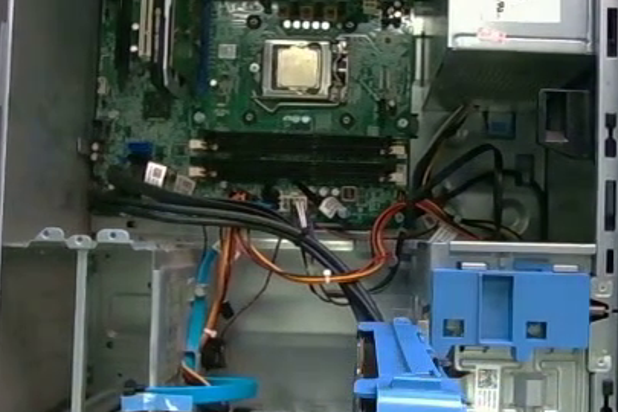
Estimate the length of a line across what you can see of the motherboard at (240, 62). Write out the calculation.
Actual size ≈ 24.1 cm
Edge pixels: (101, 62), (414, 62)
Size in the image = 414 - 101 = 313 px
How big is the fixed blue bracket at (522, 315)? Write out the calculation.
Actual size ≈ 8.0 cm
Edge pixels: (432, 314), (587, 316)
Size in the image = sqrt((587 - 432)^2 + (316 - 314)^2) = 155 px
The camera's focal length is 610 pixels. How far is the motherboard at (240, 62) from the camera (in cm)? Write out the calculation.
Distance from the camera = focal length * actual size / size in the image = 610 * 24.1 / 313 = 47.0 cm
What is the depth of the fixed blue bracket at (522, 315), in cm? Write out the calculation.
Distance from the camera = focal length * actual size / size in the image = 610 * 8.0 / 155 = 31.5 cm
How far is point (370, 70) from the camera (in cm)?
46.5
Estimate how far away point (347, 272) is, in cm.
38.3
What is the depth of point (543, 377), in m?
0.315
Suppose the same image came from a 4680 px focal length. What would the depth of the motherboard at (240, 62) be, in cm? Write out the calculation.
Distance from the camera = focal length * actual size / size in the image = 4680 * 24.1 / 313 = 360.3 cm
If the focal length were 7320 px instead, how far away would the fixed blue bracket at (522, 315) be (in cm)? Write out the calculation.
Distance from the camera = focal length * actual size / size in the image = 7320 * 8.0 / 155 = 377.8 cm
